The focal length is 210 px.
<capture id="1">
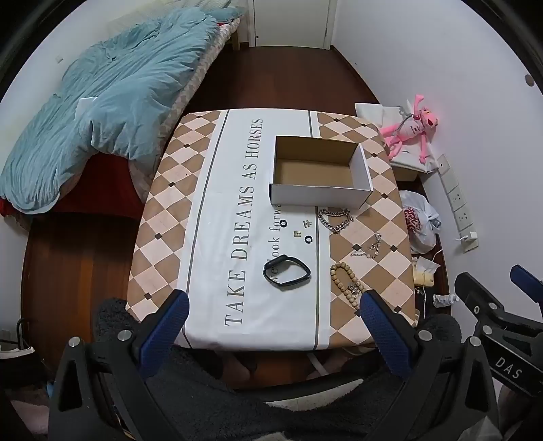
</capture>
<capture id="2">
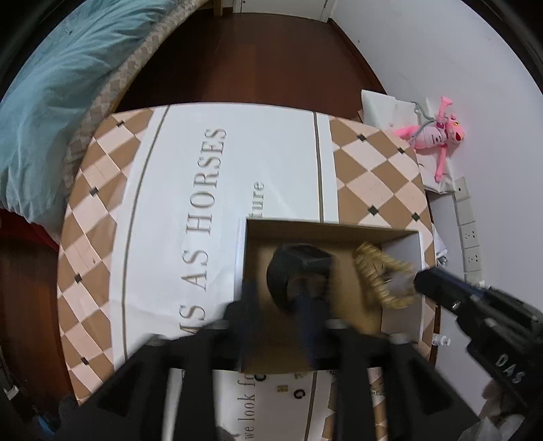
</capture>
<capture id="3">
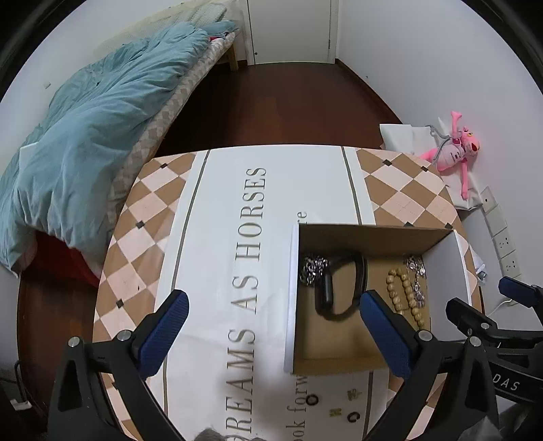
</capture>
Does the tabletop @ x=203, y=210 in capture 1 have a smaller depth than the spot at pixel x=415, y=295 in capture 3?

no

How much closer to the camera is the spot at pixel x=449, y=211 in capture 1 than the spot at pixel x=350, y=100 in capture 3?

543 mm

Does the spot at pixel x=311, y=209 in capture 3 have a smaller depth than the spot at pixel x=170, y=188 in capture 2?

no

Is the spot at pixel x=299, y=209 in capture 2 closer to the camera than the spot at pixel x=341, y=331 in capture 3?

no

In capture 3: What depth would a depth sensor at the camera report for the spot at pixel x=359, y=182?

roughly 281 mm

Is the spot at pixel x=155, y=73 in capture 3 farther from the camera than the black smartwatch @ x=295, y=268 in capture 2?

yes

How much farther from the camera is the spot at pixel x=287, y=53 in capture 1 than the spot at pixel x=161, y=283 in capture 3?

1363 mm

